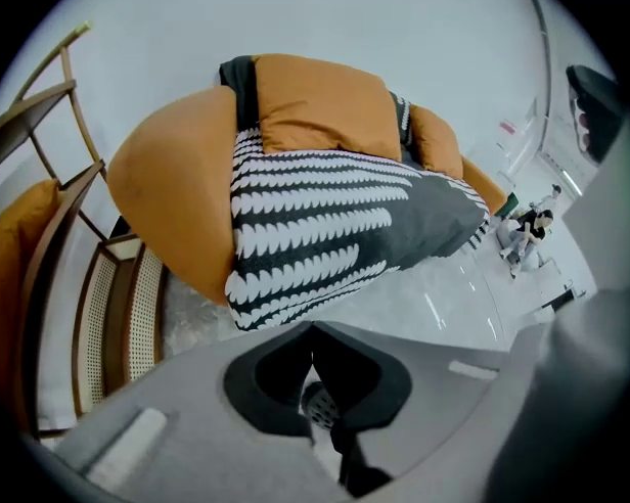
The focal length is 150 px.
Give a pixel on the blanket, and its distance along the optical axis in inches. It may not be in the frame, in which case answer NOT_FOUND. (333, 223), 10.5 inches
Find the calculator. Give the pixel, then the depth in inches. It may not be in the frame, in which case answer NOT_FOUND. NOT_FOUND
